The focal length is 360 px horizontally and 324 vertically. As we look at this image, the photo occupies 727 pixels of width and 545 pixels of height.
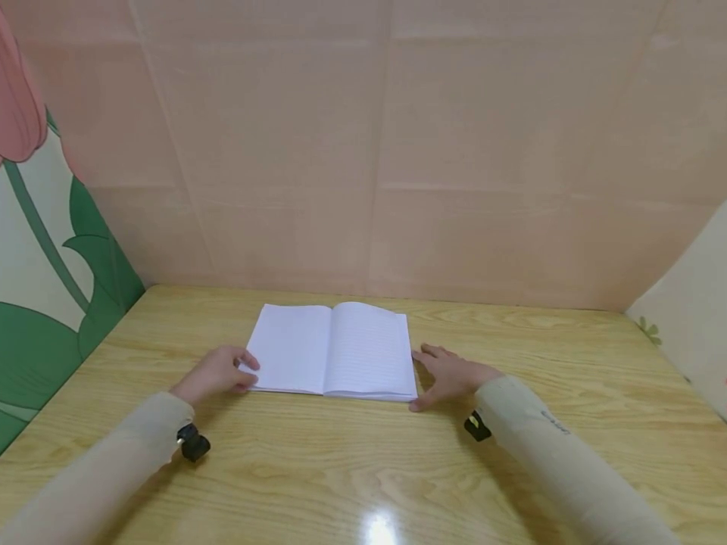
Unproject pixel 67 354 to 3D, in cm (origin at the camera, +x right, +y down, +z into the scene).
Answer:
(-47.8, 14.7, 53.0)

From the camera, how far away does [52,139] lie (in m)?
0.492

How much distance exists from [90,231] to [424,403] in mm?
638

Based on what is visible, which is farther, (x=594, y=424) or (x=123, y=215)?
(x=123, y=215)

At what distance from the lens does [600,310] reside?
79.4 centimetres

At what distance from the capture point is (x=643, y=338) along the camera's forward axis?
29.40 inches

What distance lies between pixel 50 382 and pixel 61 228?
266mm

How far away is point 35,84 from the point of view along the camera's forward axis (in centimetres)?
45.8

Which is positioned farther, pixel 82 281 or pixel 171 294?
pixel 171 294

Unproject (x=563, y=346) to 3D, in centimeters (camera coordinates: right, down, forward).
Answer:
(35.7, 14.8, 69.6)

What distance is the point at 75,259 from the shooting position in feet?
1.773

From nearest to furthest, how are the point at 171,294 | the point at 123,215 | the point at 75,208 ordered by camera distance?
1. the point at 75,208
2. the point at 123,215
3. the point at 171,294

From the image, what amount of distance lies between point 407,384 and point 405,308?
201 millimetres

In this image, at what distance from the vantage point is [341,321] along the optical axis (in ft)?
2.263

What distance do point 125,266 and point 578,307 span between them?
0.943 meters

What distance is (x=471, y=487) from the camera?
46.4 centimetres

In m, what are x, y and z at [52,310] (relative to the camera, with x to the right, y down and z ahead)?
(-0.477, 0.065, 0.502)

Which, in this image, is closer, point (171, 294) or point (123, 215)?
point (123, 215)

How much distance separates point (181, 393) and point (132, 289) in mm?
411

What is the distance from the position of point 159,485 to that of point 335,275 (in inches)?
18.26

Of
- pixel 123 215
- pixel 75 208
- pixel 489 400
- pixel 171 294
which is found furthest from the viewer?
pixel 171 294

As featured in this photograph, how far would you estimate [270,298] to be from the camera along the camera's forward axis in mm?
738

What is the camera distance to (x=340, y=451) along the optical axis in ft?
1.590
